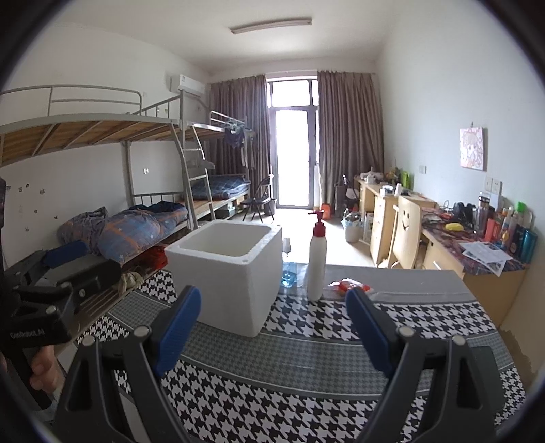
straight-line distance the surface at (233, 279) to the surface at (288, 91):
13.7 feet
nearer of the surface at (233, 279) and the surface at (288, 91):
The surface at (233, 279)
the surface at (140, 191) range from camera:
7.9 feet
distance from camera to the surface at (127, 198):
7.2 feet
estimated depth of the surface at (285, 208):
13.6 feet
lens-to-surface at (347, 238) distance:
8.5 feet
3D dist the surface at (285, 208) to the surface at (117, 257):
11.0 feet
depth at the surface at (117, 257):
3.6 feet
